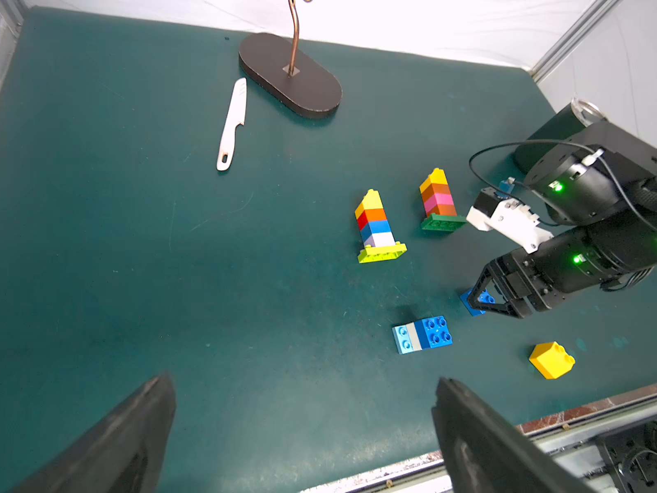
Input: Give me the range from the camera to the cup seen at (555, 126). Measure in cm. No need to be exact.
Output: 53 centimeters.
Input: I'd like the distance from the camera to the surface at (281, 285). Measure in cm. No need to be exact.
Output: 36 centimeters.
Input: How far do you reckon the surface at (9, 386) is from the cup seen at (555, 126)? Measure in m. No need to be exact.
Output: 0.84 meters.
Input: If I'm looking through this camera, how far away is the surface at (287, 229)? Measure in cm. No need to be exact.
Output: 40 centimeters.
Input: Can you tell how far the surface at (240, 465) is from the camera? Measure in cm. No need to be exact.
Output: 28 centimeters.
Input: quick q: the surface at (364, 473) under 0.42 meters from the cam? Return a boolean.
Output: True
